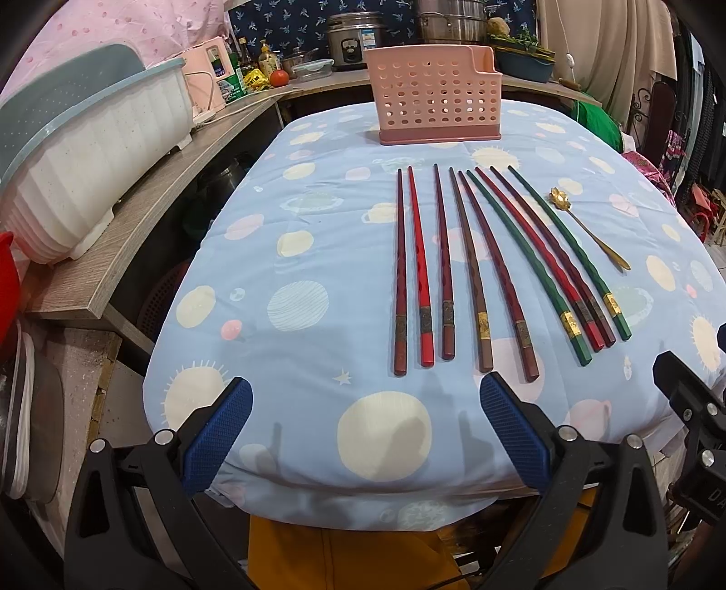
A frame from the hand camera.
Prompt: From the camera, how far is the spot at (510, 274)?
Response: 7.4 in

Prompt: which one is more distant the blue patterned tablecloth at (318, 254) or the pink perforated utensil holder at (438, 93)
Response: The pink perforated utensil holder

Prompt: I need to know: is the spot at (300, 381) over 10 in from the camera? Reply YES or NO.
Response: NO

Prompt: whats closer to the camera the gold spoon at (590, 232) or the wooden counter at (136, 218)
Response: The gold spoon

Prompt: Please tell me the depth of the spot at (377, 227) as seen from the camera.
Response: 9.6 in

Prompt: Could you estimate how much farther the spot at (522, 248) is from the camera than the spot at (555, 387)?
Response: 2.7 in

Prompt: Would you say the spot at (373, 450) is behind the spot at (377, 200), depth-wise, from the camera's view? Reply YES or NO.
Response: NO

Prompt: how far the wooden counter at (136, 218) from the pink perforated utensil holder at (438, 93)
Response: 15.8 in

